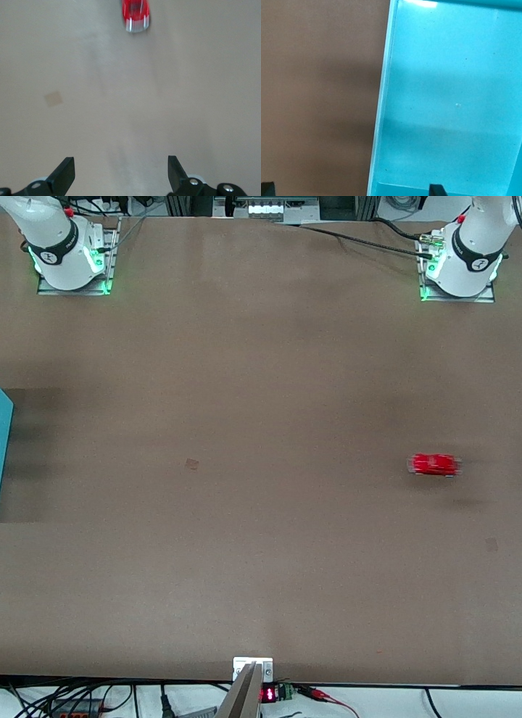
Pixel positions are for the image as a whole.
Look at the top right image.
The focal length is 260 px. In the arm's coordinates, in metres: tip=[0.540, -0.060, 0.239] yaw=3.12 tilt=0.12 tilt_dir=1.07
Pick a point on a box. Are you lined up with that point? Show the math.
Box: pixel (457, 116)
Spot straight below the gripper: (371, 99)
Gap right in the picture ~ 0.132 m
Gap up in the picture ~ -0.025 m
Picture right, in the arm's axes = (cos(yaw), sin(yaw)) = (cos(3.12), sin(3.12)) = (-1.000, 0.022)
Picture up, in the arm's axes = (-sin(yaw), cos(yaw)) = (-0.022, -1.000)
Move = gap right * picture right + gap up * picture up = 0.132 * (-1.000, 0.022) + (-0.025) * (-0.022, -1.000) = (-0.131, 0.028) m
New position = tip + move = (0.540, -0.060) + (-0.131, 0.028) = (0.409, -0.032) m
Distance to move = sqrt((-0.131)**2 + 0.028**2) = 0.134 m
Lined up (within 0.02 m)? 0.134 >= 0.02, so no
